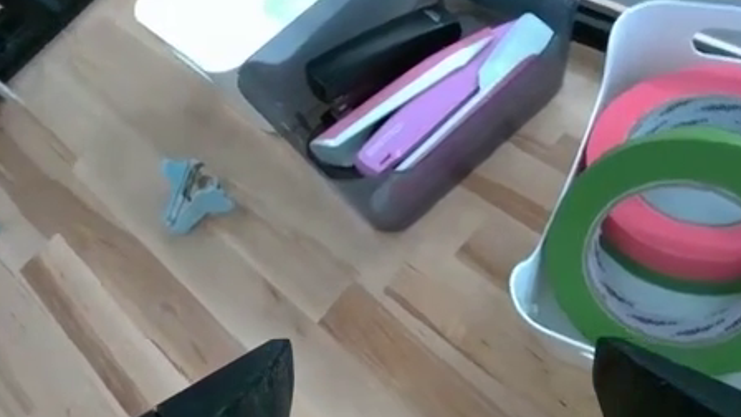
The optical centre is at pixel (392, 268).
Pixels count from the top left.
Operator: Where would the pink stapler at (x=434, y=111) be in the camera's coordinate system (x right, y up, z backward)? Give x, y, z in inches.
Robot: (0.8, 4.1, -14.1)
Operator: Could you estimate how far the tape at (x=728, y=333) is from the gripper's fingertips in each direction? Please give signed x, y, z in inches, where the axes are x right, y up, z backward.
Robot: (5.6, -0.5, -5.6)
